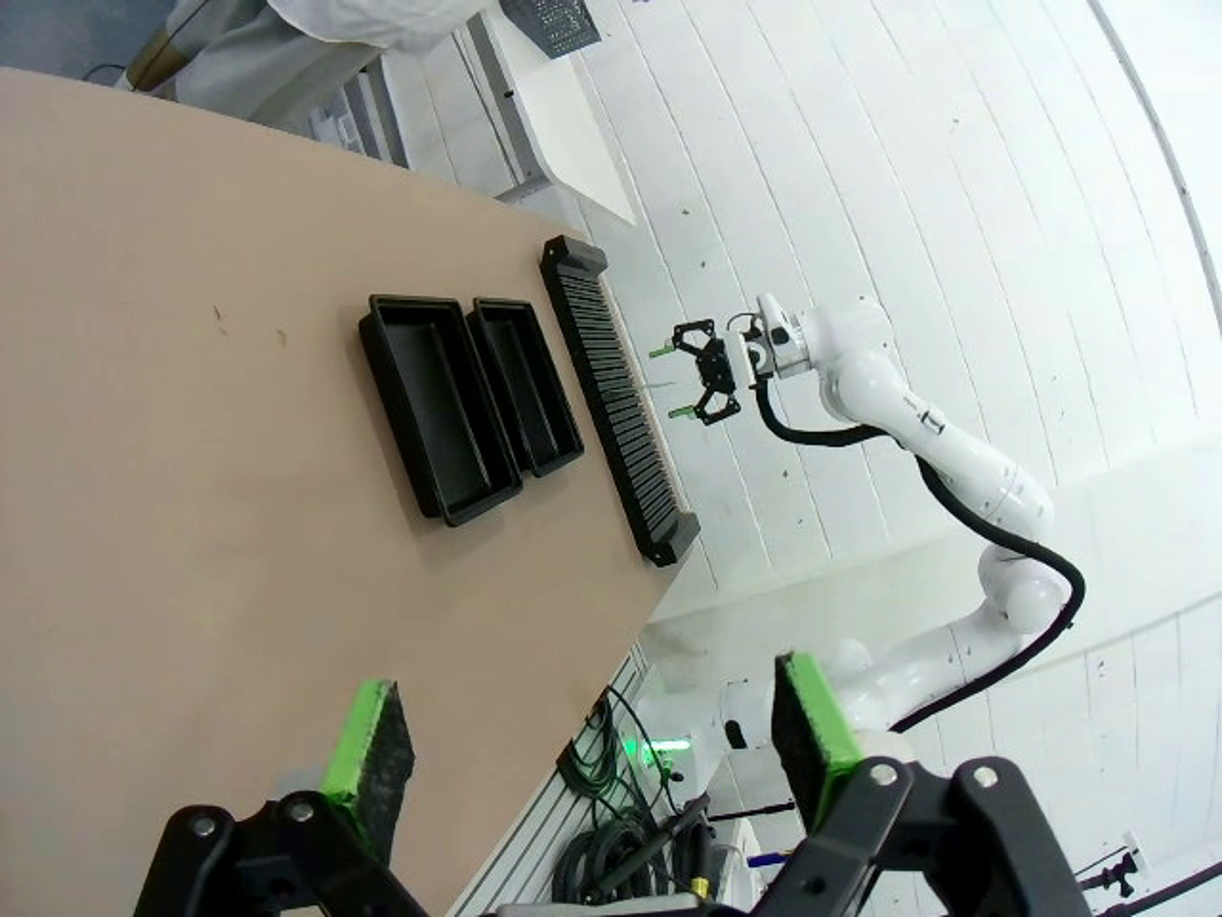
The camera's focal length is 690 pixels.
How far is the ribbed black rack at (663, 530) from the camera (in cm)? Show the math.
Real size: about 47.5 cm
Edges: (562, 235), (676, 560)
Size in pixels = sqrt((676 - 562)^2 + (560 - 235)^2) = 344 px
Distance from the camera = focal length * real size / size in pixels = 690 * 47.5 / 344 = 95.3 cm
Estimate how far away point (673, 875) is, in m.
1.032
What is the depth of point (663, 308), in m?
2.075
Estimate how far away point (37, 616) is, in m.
0.224
